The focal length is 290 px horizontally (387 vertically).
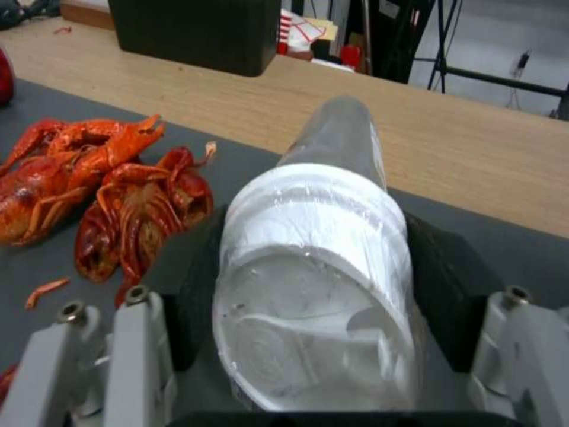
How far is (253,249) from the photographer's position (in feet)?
0.316

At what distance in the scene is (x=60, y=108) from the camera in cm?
30.6

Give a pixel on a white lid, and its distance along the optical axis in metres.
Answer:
(320,260), 0.092 metres

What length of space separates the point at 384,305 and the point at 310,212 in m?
0.033

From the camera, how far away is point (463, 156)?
0.315m

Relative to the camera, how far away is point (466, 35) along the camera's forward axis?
82.69 inches

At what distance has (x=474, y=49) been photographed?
83.78 inches

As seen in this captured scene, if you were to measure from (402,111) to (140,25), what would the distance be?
38.0 cm

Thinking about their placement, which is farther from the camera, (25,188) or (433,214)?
(433,214)

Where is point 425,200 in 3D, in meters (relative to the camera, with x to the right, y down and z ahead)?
(0.125, -0.010, 0.256)

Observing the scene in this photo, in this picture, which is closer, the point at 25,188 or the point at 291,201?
the point at 291,201

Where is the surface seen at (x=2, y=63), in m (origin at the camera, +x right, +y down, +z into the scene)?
(-0.278, -0.112, 0.280)

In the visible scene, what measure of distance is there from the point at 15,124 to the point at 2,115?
2.3cm

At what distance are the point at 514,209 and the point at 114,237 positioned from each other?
32.5 cm

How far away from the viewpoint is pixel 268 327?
103 mm

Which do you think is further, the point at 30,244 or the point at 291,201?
the point at 30,244

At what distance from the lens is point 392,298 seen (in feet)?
0.302

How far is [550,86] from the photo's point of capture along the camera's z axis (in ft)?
6.828
